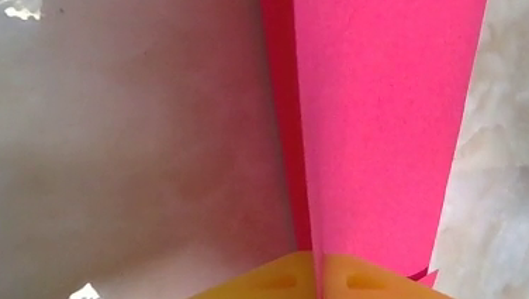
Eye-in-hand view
[request] Please report the left/right offset of the thin magenta-pink paper sheet @ (384,17) from the gripper. Use mm.
[reply] right: 14 millimetres
[request] How far is the thin magenta-pink paper sheet @ (384,17) in front of your fingers, counting only the direction they point in mm?
[reply] approx. 51 millimetres
[request] Need the vertical delta between the gripper's pointing axis and the thin magenta-pink paper sheet @ (384,17) in end-effector coordinates. Use mm.
[reply] up: 29 millimetres
